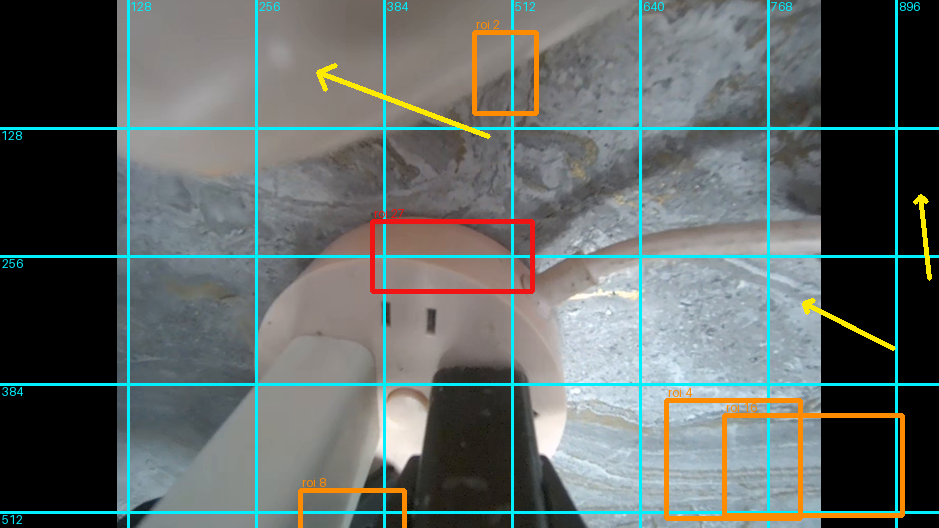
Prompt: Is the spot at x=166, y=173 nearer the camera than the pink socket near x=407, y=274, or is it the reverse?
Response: the pink socket near x=407, y=274

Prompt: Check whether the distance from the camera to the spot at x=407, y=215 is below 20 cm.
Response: yes

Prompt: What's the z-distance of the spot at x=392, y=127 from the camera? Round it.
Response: ~11 cm

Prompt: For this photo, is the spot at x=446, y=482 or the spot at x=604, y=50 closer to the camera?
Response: the spot at x=446, y=482

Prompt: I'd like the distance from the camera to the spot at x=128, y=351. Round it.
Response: ~16 cm

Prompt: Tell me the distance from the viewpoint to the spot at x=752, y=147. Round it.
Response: ~10 cm

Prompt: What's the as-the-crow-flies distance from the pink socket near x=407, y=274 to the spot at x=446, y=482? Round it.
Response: ~5 cm

